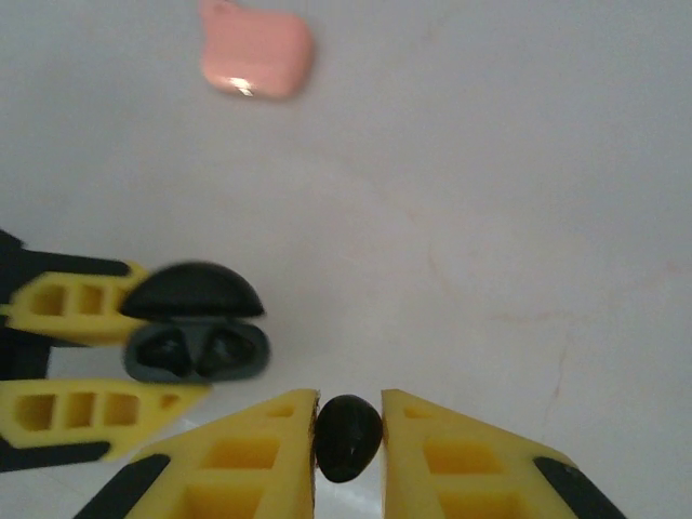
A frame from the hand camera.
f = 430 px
<question>Which has the larger distance to the camera, the dark earbud near (x=348, y=435) or the point at (x=649, y=311)?
A: the dark earbud near (x=348, y=435)
B: the point at (x=649, y=311)</question>
<answer>B: the point at (x=649, y=311)</answer>
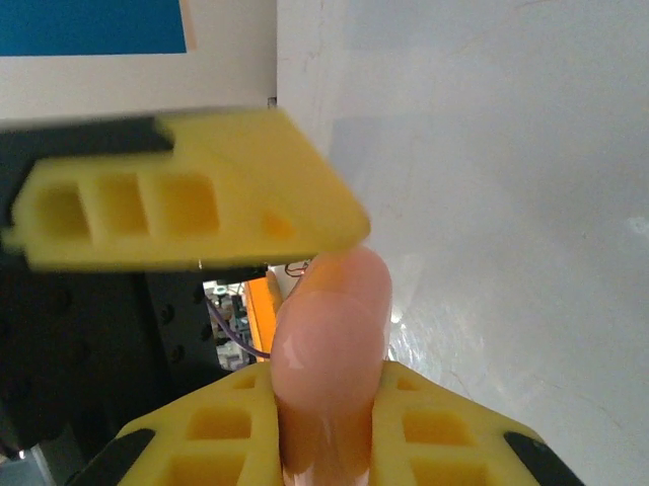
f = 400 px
<question>Which has the larger distance to the camera, the point at (x=589, y=110) or the salmon-pink charging case near (x=335, y=324)?
A: the point at (x=589, y=110)
B: the salmon-pink charging case near (x=335, y=324)</question>
<answer>A: the point at (x=589, y=110)</answer>
